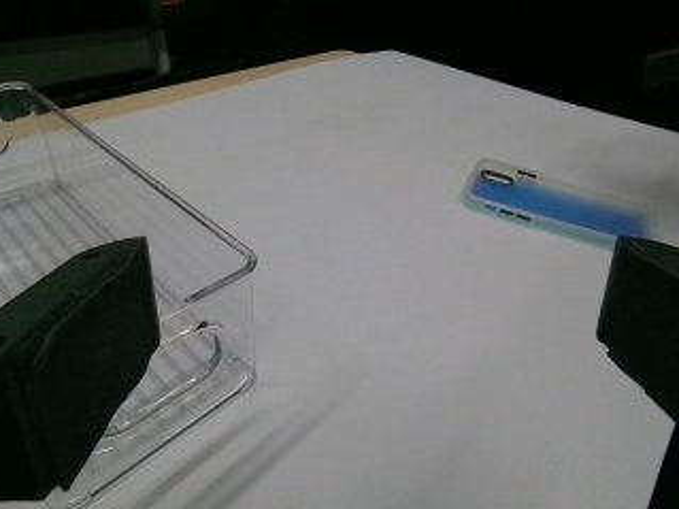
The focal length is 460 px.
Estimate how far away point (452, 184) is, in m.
0.40
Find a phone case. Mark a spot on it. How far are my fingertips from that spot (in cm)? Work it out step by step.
Where the fingertips would meet: pixel (389, 261), depth: about 11.2 cm
Phone case: pixel (514, 194), depth: about 38.9 cm
Ahead = object depth - fingertip depth = 38.9 - 11.2 = 27.7 cm
Right of the fingertips: about 12.9 cm
Down from the fingertips: about -5.2 cm
Total distance = sqrt(ahead^2 + right^2 + down^2) = sqrt(27.7^2 + 12.9^2 + (-5.2)^2) = 31.0 cm
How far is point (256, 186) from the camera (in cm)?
36.7
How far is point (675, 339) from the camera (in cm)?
7.5
